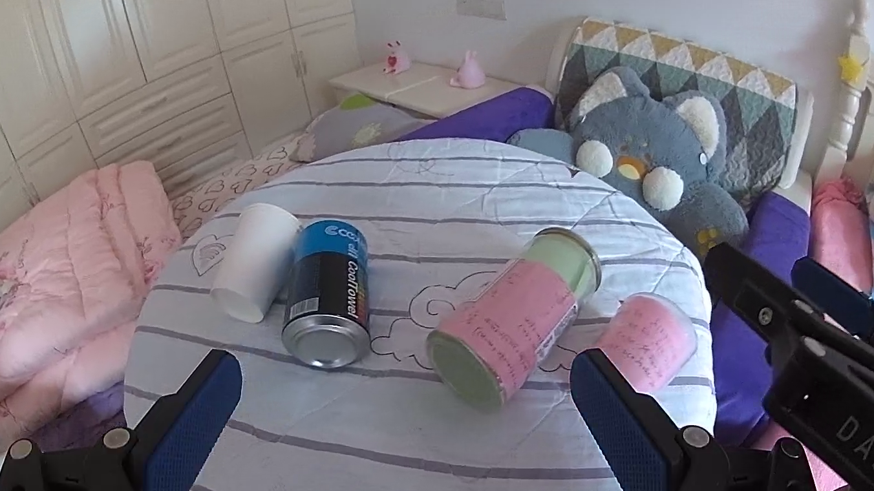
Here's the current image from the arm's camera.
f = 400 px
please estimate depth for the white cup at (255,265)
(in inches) 12.8 in.
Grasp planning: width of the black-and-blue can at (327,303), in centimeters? 6.0 cm.
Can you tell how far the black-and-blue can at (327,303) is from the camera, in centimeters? 26.9 cm.
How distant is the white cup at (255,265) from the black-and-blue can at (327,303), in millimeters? 97 mm.
